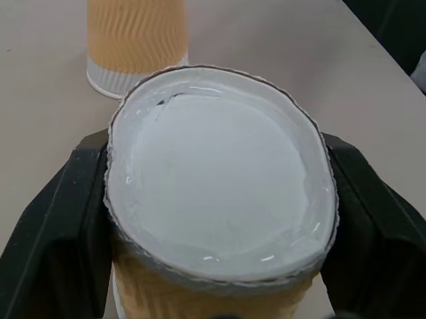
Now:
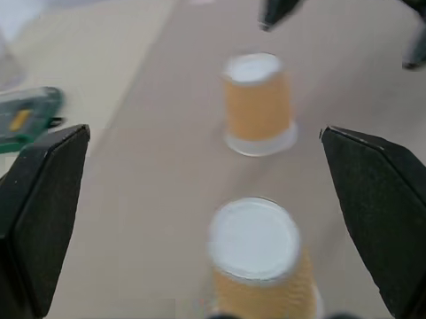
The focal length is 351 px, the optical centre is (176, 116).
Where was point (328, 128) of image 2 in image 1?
on the gripper
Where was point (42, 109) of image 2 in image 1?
out of view
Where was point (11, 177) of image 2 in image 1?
on the gripper
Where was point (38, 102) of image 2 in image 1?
out of view
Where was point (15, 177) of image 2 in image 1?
on the gripper
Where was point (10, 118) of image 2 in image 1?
out of view
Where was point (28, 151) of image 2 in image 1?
on the gripper
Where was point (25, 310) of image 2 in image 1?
on the gripper
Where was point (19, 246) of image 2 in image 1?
on the gripper
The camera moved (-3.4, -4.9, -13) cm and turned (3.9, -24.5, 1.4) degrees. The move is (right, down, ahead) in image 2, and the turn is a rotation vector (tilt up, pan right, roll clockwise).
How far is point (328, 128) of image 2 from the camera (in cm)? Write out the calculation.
In image 1: it moves with the camera, so can't triangulate
Depth ≈ 10.0 cm
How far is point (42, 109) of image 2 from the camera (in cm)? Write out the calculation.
In image 1: out of view, so can't triangulate
Depth ≈ 50.9 cm
